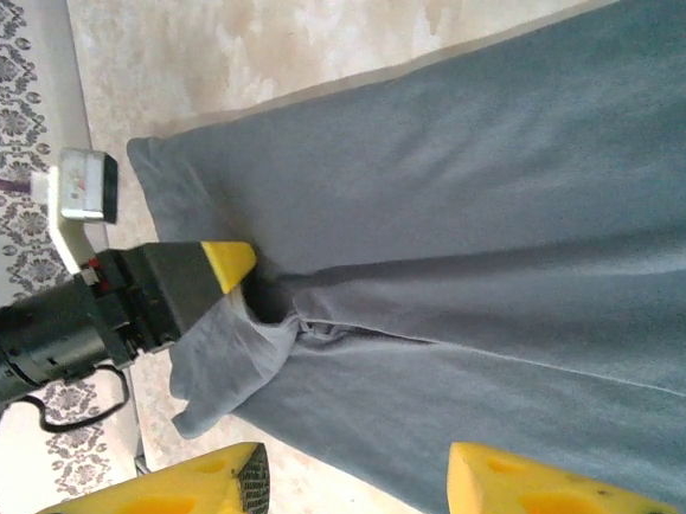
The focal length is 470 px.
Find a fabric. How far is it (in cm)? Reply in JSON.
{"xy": [489, 231], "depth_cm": 20.4}
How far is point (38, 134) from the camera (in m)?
0.569
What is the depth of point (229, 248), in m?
0.310
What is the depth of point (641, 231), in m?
0.162
